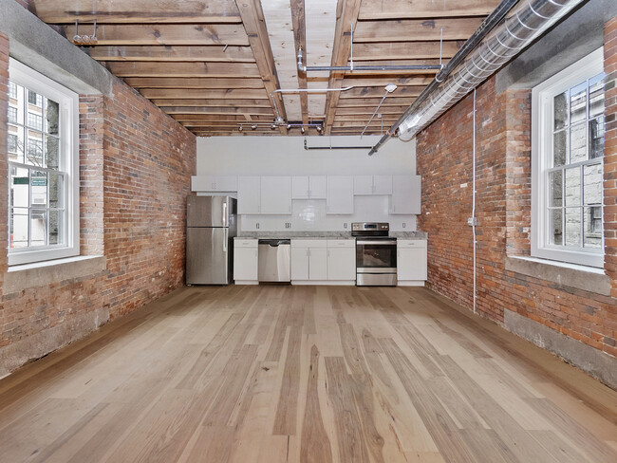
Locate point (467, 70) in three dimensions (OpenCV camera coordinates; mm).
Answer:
(1441, -1458, 2824)

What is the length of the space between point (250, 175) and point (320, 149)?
59.0 inches

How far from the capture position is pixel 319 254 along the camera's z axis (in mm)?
5645

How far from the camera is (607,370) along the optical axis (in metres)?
2.19

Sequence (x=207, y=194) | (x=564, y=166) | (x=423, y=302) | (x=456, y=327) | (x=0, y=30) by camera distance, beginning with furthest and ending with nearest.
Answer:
(x=207, y=194)
(x=423, y=302)
(x=456, y=327)
(x=564, y=166)
(x=0, y=30)

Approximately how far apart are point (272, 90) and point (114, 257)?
9.26ft

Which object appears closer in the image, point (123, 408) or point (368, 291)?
point (123, 408)

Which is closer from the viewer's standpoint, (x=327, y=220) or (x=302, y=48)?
(x=302, y=48)

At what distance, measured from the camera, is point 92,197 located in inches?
136

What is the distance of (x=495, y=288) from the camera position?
352 centimetres

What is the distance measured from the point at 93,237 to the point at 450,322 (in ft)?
13.5

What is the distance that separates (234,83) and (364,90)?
1686 mm

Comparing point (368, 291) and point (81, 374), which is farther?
point (368, 291)

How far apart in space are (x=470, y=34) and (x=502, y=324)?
9.58 feet

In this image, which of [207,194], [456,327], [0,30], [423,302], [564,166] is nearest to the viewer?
[0,30]

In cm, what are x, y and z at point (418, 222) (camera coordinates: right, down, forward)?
(212, -17, 602)

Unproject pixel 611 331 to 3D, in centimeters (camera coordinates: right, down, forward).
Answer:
(212, 70, 218)

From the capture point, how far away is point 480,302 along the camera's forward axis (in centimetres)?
379

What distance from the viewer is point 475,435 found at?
167cm

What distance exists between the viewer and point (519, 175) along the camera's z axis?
3283 millimetres

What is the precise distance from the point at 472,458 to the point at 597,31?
297 centimetres

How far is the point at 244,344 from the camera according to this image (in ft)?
9.57

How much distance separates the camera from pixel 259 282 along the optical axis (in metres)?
5.76
